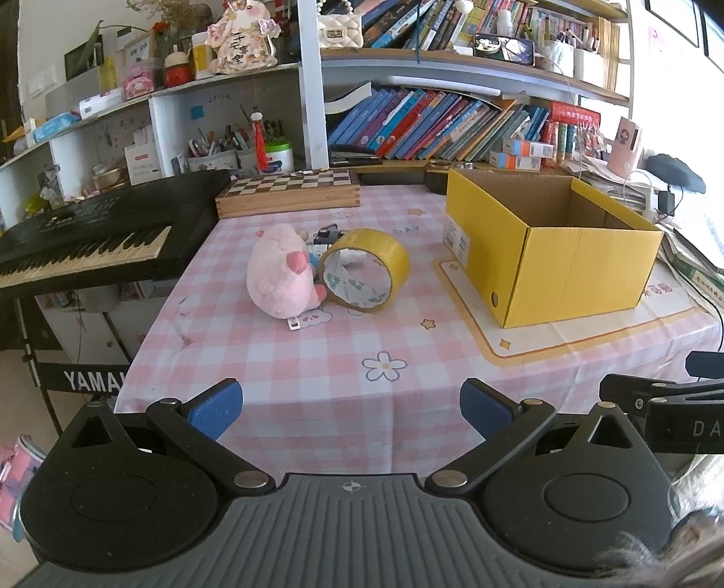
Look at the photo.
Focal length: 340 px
**Question:** Would point (500, 85) be farther from the viewpoint than the plush pig located at (283, 272)? Write 1 for yes and 0 for no.
**Answer:** 1

**Question:** Which one is less deep in the scene, point (606, 391) or point (108, 149)? Reply in plain English.
**Answer:** The closer one is point (606, 391).

**Question:** What is the depth value of point (616, 295)? Reply in plain English.
**Answer:** It's roughly 32.4 cm from the lens.

**Question:** How much distance separates the camera from point (384, 73)? Reply in plain English.
**Answer:** 75.7 cm, roughly.

**Question:** Tell me which of point (415, 84) and point (280, 314) is more distant from the lens. Reply in plain English.
**Answer:** Looks like point (415, 84).

**Question:** Could you work out the distance between point (108, 149) and the plush pig located at (283, 272)? Reply in plain English.
**Answer:** About 107.1 cm.

